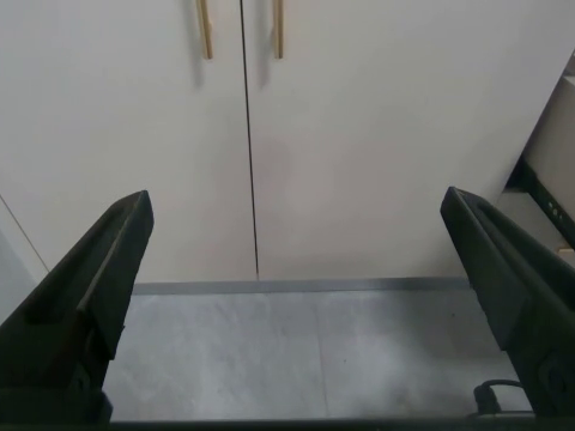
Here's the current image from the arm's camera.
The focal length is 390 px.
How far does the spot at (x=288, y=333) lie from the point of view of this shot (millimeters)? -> 785 millimeters
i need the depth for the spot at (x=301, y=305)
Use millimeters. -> 826 millimeters
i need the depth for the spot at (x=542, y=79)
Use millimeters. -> 501 millimeters
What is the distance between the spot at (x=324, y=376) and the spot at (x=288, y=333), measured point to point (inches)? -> 4.2 inches
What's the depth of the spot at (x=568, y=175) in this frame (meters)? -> 0.528 meters
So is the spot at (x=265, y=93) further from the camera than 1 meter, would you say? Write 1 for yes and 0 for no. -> 0
